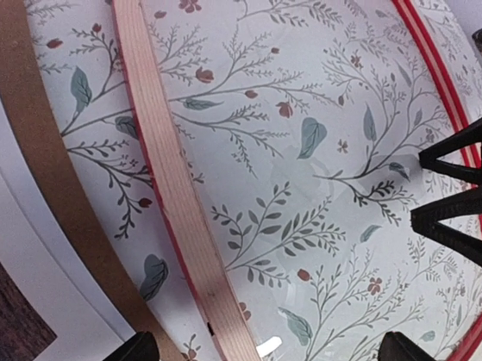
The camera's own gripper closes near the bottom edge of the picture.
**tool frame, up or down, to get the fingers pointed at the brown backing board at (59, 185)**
up

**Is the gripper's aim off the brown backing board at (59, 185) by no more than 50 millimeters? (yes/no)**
no

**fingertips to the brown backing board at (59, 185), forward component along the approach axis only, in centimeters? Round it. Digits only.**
5

